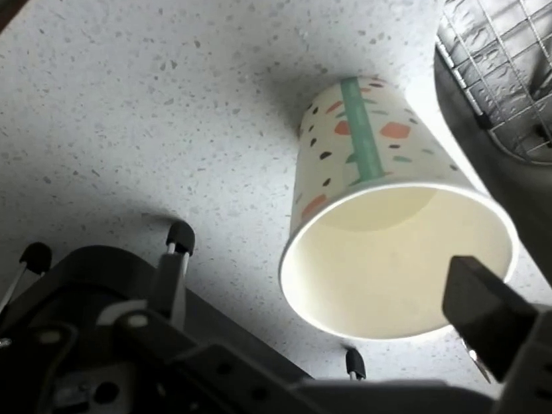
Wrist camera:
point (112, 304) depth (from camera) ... 23 cm
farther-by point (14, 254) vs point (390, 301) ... 11 cm
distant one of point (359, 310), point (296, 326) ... point (296, 326)
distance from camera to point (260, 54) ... 25 cm
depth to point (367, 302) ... 23 cm
